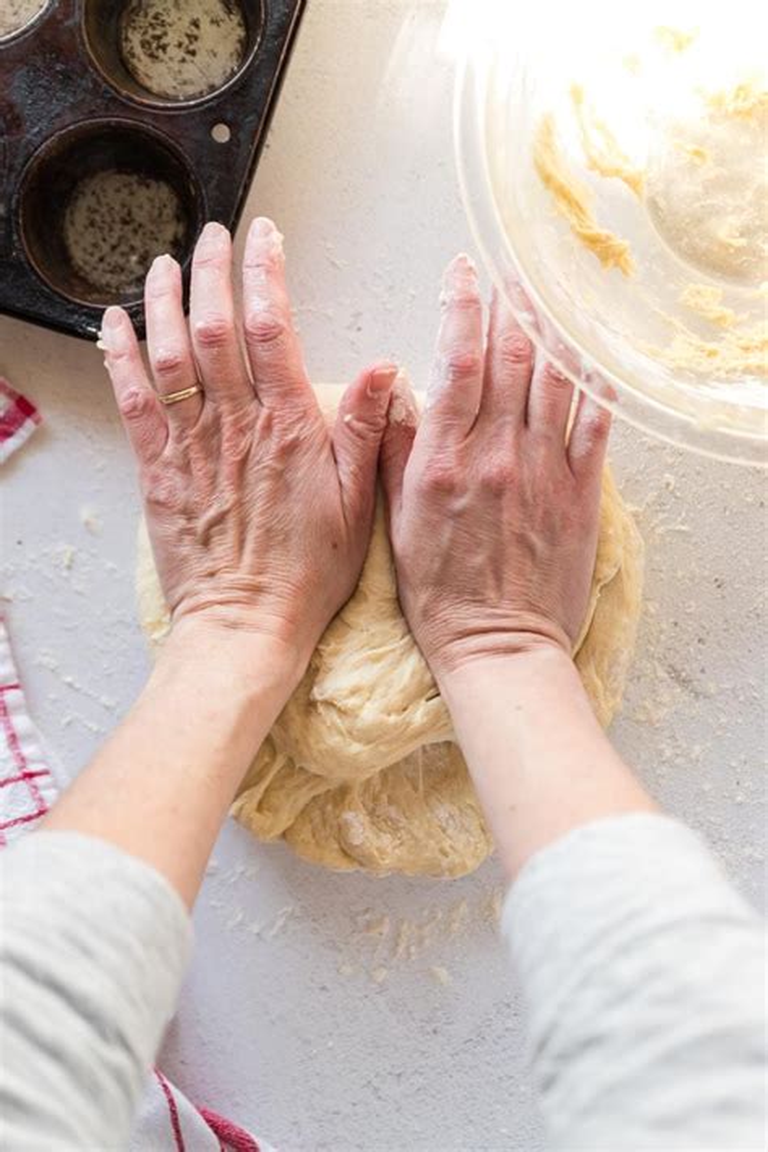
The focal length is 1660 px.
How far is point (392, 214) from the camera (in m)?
0.769
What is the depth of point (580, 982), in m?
0.508
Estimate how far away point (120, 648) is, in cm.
77.8
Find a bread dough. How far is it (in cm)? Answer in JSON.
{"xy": [396, 718], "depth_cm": 68.2}
